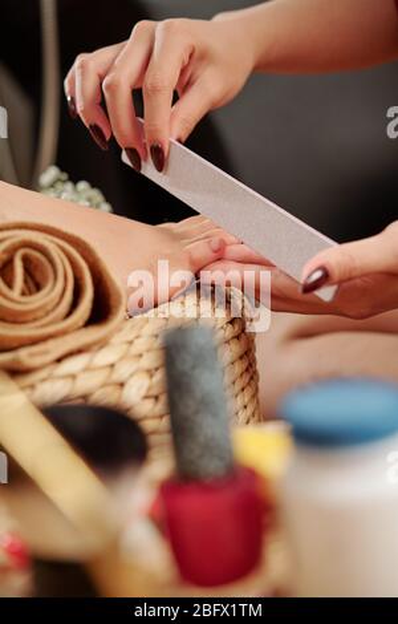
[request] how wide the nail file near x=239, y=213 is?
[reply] 33 millimetres
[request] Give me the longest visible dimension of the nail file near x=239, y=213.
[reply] 171 millimetres
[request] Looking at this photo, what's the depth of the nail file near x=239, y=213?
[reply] 793 millimetres
